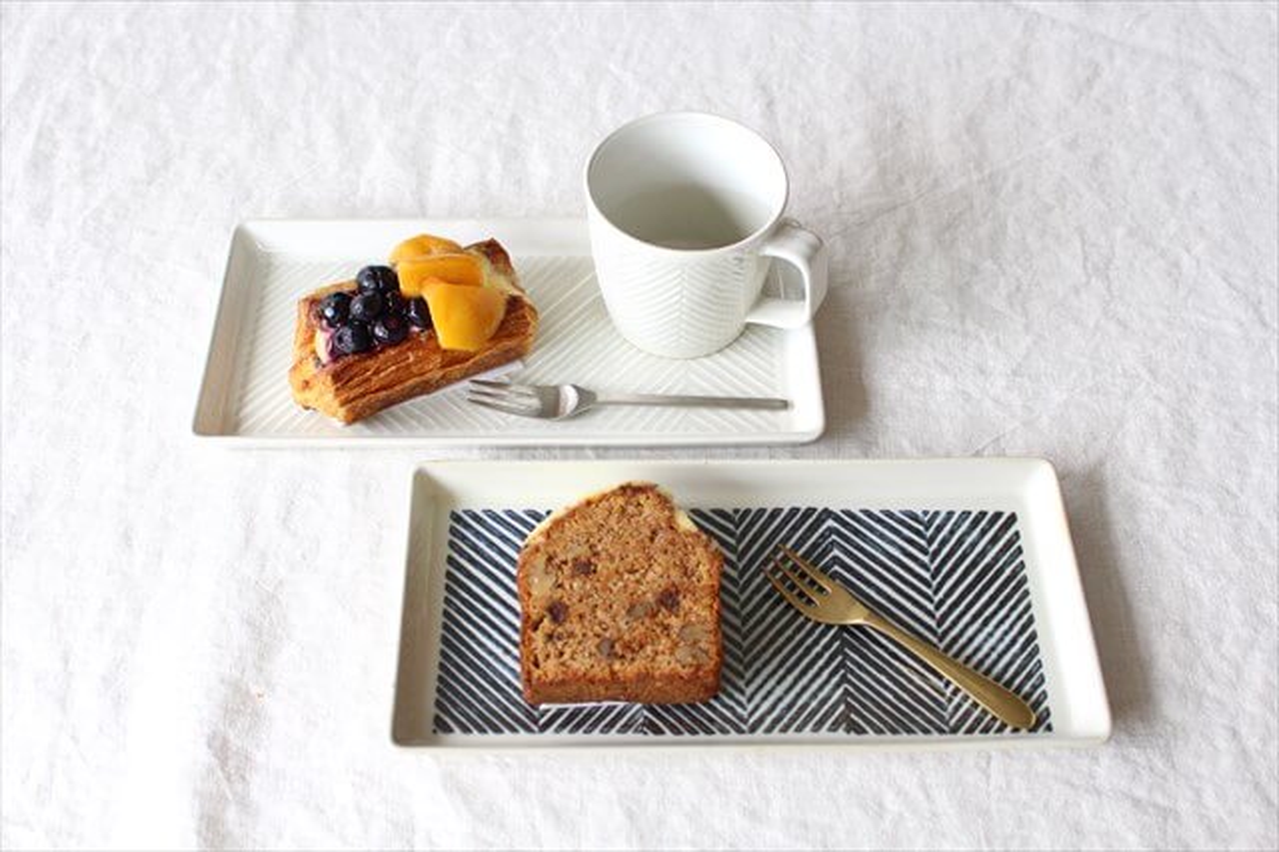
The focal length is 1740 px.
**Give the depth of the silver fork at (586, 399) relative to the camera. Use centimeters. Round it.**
The camera is 72 cm from the silver fork at (586, 399).

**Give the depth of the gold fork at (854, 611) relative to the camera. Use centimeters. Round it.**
The camera is 67 cm from the gold fork at (854, 611).

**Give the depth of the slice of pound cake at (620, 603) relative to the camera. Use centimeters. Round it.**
The camera is 66 cm from the slice of pound cake at (620, 603).

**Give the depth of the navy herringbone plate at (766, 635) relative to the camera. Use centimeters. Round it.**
The camera is 67 cm from the navy herringbone plate at (766, 635).

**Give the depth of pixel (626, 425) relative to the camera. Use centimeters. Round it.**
The camera is 72 cm from pixel (626, 425).

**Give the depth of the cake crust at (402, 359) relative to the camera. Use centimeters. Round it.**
The camera is 71 cm from the cake crust at (402, 359).

